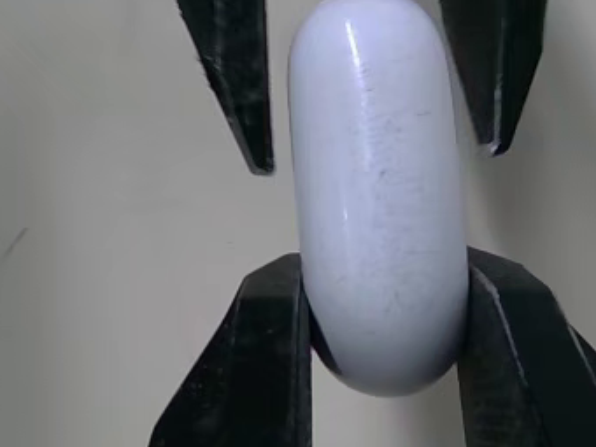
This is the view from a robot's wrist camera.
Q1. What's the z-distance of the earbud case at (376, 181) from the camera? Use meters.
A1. 0.077 meters

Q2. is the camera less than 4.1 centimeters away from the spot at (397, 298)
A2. No

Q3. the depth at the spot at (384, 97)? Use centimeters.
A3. 7.8 centimeters

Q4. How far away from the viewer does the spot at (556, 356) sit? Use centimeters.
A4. 6.7 centimeters

